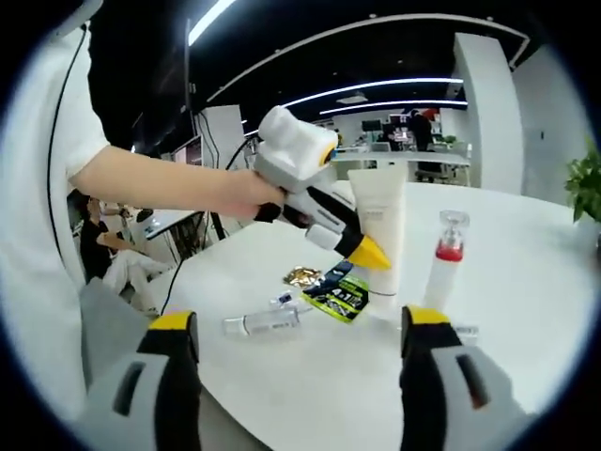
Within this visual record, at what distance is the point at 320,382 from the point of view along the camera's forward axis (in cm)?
18.1

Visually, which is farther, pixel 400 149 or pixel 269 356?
pixel 400 149

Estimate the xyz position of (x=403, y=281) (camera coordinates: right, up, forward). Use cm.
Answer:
(19.4, -10.6, 31.8)

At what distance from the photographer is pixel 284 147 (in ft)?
0.565

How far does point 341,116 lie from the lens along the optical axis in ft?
17.875

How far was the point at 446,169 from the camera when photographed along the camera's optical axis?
2.564 meters

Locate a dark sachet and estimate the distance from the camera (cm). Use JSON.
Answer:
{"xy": [336, 293], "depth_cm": 32.7}

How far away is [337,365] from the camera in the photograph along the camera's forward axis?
0.658 ft

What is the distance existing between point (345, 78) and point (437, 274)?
4909mm

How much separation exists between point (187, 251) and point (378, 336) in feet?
6.393

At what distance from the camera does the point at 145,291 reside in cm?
106.2

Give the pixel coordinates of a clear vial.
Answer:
[259, 322]

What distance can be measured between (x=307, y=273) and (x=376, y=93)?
6.310 metres

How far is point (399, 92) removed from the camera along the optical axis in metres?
4.280

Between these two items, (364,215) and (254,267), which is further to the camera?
(254,267)

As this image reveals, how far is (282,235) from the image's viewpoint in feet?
1.986

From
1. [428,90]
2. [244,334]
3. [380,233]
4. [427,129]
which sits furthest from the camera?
[428,90]

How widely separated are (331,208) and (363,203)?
0.146 ft

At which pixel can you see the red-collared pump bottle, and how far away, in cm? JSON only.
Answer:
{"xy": [446, 258], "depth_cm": 17.3}

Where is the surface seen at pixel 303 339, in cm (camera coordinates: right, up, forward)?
(0.7, -16.8, 25.2)
